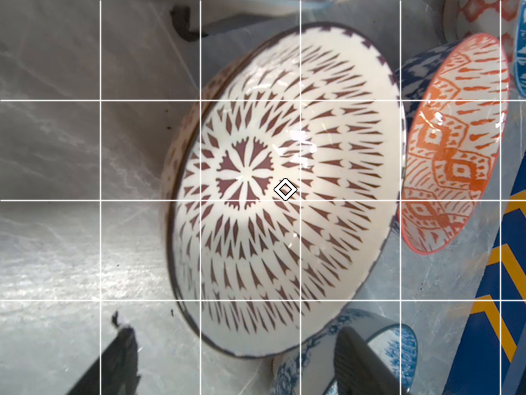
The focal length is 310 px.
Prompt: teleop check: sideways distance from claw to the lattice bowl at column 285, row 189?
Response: About 2.5 cm to the right, I think.

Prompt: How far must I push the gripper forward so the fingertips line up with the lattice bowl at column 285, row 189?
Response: 7.4 cm from the fingertips.

